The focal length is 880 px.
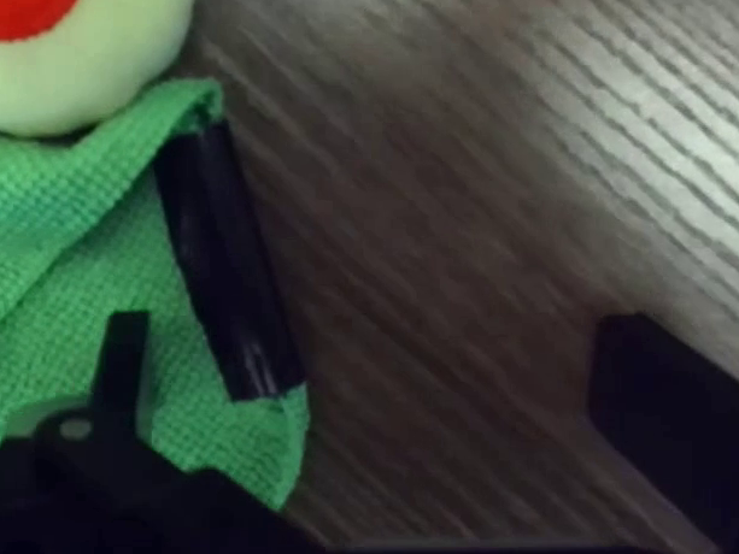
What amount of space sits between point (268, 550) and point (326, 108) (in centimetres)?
10.0

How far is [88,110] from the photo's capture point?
15.0 cm

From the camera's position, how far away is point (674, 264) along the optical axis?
0.176 meters

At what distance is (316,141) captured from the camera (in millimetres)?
168

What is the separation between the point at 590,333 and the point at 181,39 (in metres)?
0.093

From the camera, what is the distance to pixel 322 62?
167 millimetres

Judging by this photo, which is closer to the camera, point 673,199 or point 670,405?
point 670,405

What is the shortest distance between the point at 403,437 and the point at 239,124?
68mm

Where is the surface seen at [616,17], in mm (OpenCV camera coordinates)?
(45, -48, 171)

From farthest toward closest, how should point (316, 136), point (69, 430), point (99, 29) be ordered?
1. point (316, 136)
2. point (99, 29)
3. point (69, 430)

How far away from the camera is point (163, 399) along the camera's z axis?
0.161m

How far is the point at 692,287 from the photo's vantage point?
0.581 ft

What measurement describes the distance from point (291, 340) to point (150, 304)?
0.089 feet

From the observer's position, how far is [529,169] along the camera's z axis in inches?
6.82

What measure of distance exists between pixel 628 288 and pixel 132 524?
0.116 metres

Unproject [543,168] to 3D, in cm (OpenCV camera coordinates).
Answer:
(3.2, -2.1, 17.3)

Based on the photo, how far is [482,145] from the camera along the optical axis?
0.563 feet

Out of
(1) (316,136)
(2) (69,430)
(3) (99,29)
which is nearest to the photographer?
(2) (69,430)

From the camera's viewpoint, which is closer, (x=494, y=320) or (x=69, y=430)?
(x=69, y=430)

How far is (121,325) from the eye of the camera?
0.145m

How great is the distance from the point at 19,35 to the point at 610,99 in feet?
0.352

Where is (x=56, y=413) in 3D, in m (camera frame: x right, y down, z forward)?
(-0.042, 0.019, 0.115)

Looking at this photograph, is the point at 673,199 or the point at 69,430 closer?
the point at 69,430
